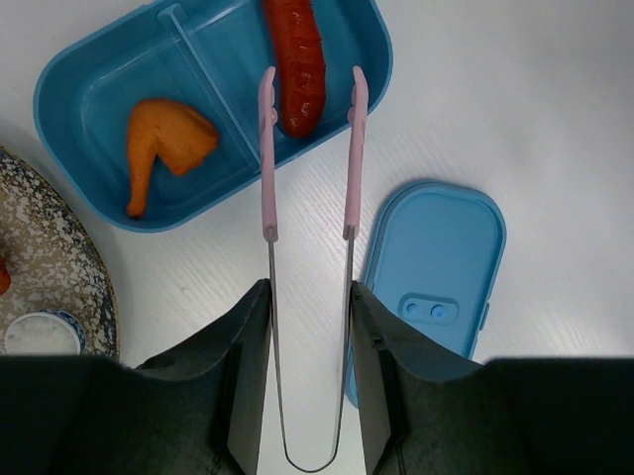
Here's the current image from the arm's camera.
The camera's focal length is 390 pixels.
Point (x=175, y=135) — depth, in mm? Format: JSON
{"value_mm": 219}
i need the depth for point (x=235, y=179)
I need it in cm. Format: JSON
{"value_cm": 24.9}
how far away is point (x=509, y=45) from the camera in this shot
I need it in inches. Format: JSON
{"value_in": 10.5}
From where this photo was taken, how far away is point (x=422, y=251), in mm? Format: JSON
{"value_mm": 279}
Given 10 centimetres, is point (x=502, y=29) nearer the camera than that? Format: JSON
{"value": false}
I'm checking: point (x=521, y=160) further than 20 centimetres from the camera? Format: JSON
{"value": true}
